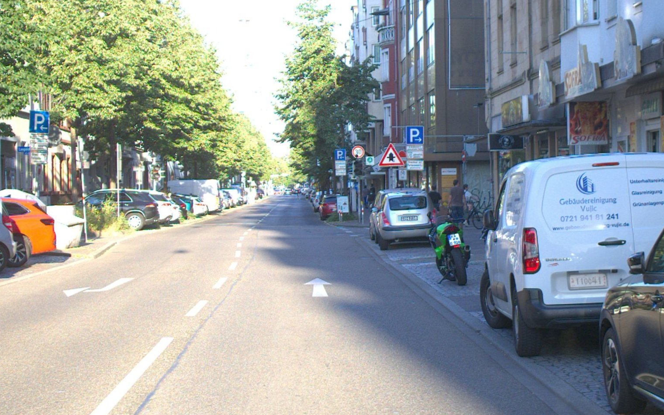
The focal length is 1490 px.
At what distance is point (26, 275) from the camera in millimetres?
28023

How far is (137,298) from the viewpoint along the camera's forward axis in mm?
22200

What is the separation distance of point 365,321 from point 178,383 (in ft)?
20.0

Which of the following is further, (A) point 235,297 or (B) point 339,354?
(A) point 235,297

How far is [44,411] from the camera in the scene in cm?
1058

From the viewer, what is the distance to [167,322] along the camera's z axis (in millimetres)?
17880

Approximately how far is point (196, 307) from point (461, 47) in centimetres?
5066

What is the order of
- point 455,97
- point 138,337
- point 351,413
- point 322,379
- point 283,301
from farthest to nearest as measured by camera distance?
point 455,97, point 283,301, point 138,337, point 322,379, point 351,413

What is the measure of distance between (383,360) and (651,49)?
51.8ft

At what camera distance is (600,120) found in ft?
102

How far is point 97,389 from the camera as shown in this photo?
1180cm

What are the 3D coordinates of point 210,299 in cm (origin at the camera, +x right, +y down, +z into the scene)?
(-180, 137, 2220)

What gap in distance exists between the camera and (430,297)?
22.4m

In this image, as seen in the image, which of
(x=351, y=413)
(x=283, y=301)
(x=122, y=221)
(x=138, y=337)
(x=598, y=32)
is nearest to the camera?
(x=351, y=413)

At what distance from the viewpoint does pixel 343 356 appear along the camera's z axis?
14.2m

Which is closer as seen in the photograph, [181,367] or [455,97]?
[181,367]

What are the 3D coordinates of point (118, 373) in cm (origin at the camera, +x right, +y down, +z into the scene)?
(-184, 142, 1284)

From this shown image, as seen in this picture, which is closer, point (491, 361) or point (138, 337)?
point (491, 361)

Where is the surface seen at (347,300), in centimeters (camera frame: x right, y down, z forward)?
(23, 136, 2195)

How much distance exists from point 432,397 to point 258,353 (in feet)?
11.3

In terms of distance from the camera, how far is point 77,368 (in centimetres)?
1312

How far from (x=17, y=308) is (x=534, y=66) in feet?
84.5

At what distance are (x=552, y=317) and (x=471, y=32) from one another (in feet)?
188
